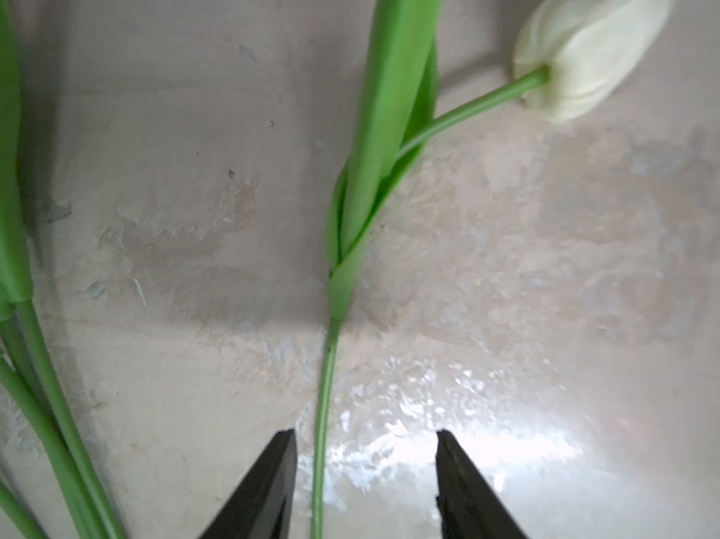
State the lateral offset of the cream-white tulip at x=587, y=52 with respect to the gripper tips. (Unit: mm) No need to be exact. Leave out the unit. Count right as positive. +68
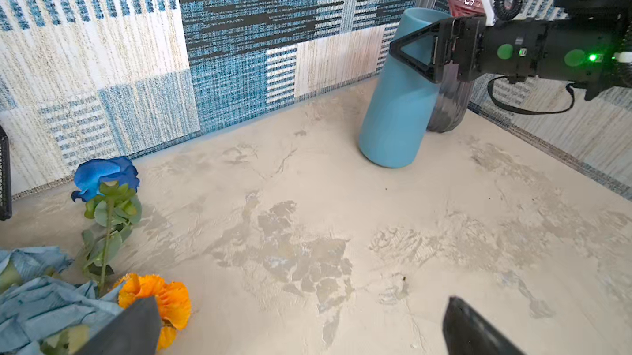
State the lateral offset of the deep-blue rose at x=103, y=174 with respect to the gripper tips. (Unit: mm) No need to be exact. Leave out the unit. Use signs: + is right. -223
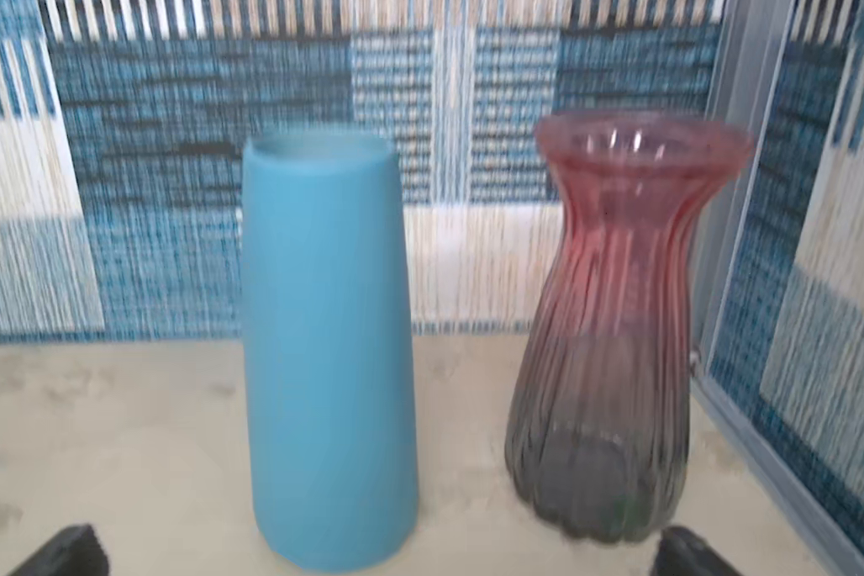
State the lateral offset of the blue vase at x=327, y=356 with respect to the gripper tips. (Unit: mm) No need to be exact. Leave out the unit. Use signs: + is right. -19
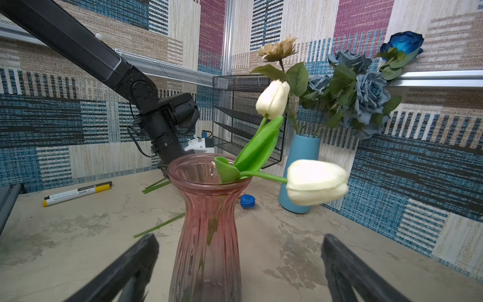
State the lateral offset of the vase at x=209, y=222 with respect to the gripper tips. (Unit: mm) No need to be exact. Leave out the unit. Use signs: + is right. -30
